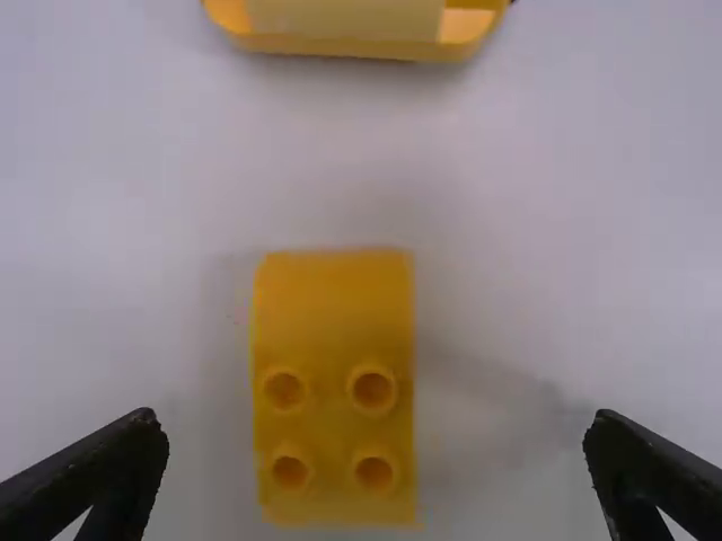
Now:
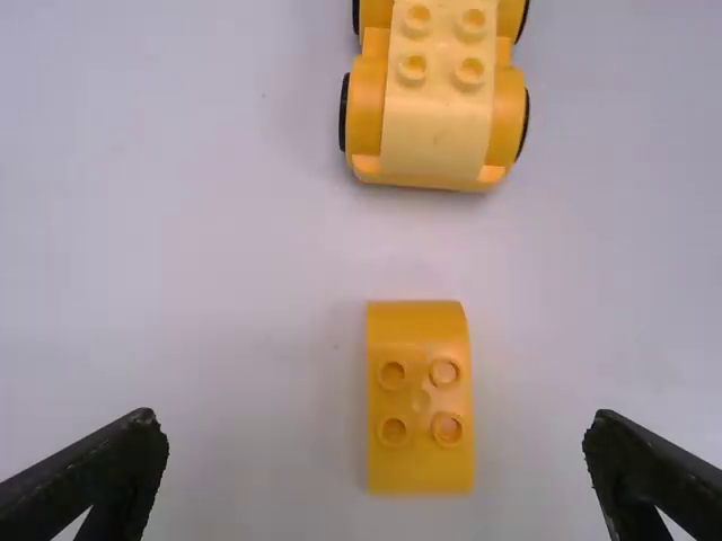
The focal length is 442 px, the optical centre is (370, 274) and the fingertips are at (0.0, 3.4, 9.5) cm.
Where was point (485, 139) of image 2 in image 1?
out of view
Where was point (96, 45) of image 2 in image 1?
out of view
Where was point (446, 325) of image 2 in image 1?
[376, 302]
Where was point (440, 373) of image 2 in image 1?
[364, 383]
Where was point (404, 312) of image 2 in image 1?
[315, 280]
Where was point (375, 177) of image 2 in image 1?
[255, 42]
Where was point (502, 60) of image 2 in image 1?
out of view
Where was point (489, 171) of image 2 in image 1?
[461, 23]
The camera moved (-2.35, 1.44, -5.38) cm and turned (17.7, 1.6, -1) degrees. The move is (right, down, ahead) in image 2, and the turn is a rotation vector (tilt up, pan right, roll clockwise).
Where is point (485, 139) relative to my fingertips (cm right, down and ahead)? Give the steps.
Match in image 1: out of view, so can't triangulate
Depth: about 12.9 cm
Right of the camera = (x - centre x) * depth / focal length = (485 - 370) * 12.9 / 442 = 3.4 cm
Down from the camera = (y - centre y) * depth / focal length = (139 - 274) * 12.9 / 442 = -3.9 cm
From the fingertips = (right, down, depth) - fingertips = (3.4, -3.9, 12.9) - (0.0, 3.4, 9.5) = (3.4, -7.3, 3.4) cm
Would the fingertips close on that exact spot? no
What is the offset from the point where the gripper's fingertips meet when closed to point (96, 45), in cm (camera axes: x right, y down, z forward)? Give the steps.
Match in image 1: out of view, so can't triangulate
Depth: about 17.4 cm
Right of the camera: about -11.0 cm
Down from the camera: about -9.2 cm
From the fingertips = (right, down, depth) - fingertips = (-11.0, -9.2, 17.4) - (0.0, 3.4, 9.5) = (-11.0, -12.6, 7.9) cm
Would the fingertips close on that exact spot? no
